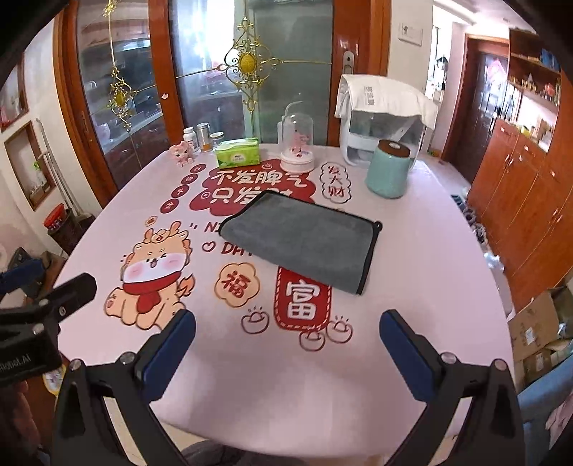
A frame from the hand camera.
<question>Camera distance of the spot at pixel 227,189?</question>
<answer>About 0.580 m.</answer>
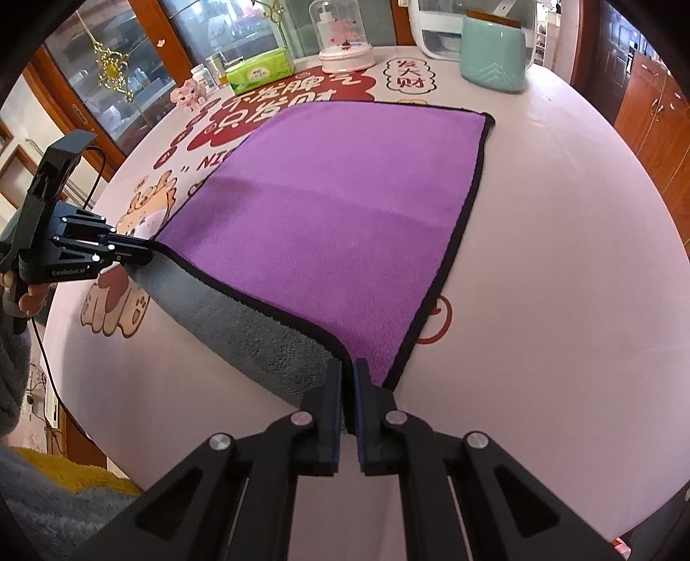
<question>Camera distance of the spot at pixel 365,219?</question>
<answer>About 0.197 m.</answer>
